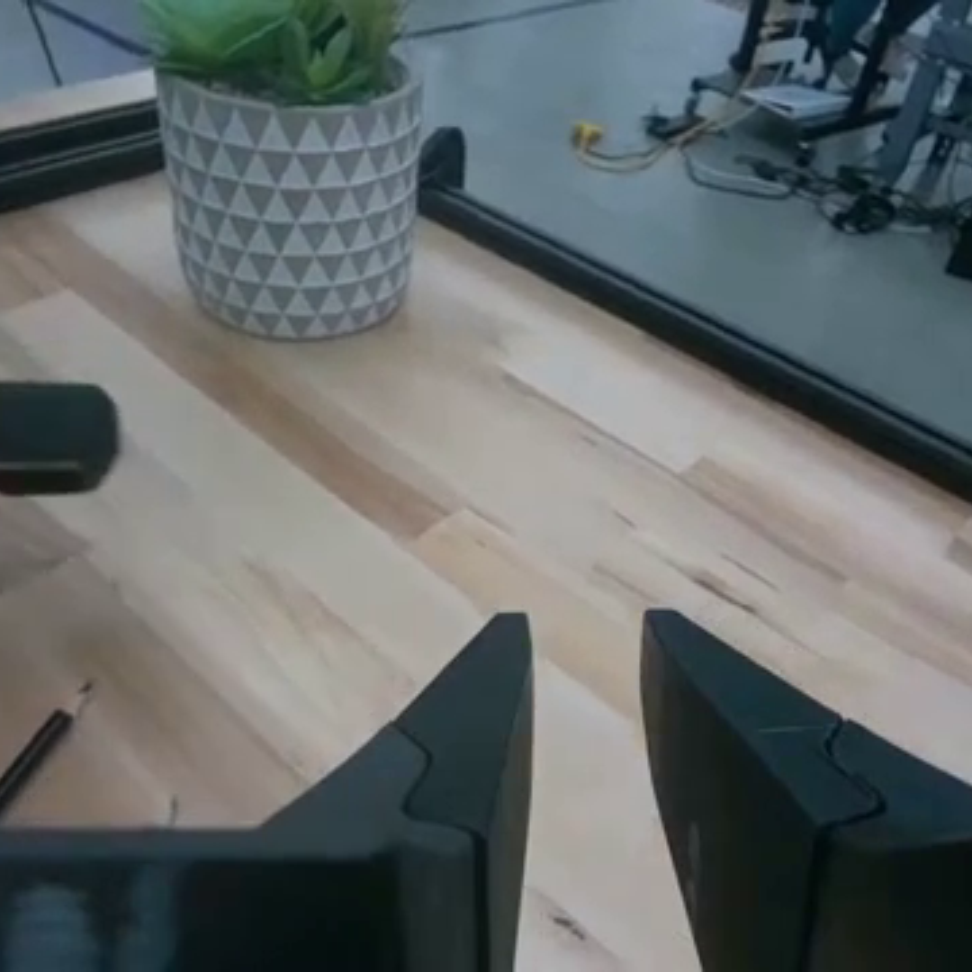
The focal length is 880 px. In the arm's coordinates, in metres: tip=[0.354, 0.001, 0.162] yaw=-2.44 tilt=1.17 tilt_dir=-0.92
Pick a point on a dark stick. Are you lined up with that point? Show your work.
Dark stick: at (17, 778)
Where the gripper would land if it went straight down: below the picture
Gap right in the picture: about -0.144 m
Gap up in the picture: about 0.070 m
Picture right, in the arm's axes = (cos(yaw), sin(yaw)) = (cos(-2.44), sin(-2.44)) = (-0.764, -0.645)
Picture up, in the arm's axes = (-sin(yaw), cos(yaw)) = (0.645, -0.764)
Move = gap right * picture right + gap up * picture up = -0.144 * (-0.764, -0.645) + 0.070 * (0.645, -0.764) = (0.155, 0.039) m
New position = tip + move = (0.354, 0.001) + (0.155, 0.039) = (0.509, 0.040) m
Distance to move = sqrt(0.155^2 + 0.039^2) = 0.160 m
Lined up (within 0.02 m)? 0.160 >= 0.02, so no
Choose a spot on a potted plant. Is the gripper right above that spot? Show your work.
Potted plant: at (287, 90)
Where the gripper would land if it went straight down: below the picture
Gap right in the picture: about -0.105 m
Gap up in the picture: about 0.359 m
Picture right, in the arm's axes = (cos(yaw), sin(yaw)) = (cos(-2.44), sin(-2.44)) = (-0.764, -0.645)
Picture up, in the arm's axes = (-sin(yaw), cos(yaw)) = (0.645, -0.764)
Move = gap right * picture right + gap up * picture up = -0.105 * (-0.764, -0.645) + 0.359 * (0.645, -0.764) = (0.312, -0.207) m
New position = tip + move = (0.354, 0.001) + (0.312, -0.207) = (0.666, -0.206) m
Distance to move = sqrt(0.312^2 + (-0.207)^2) = 0.374 m
Lined up (within 0.02 m)? 0.374 >= 0.02, so no
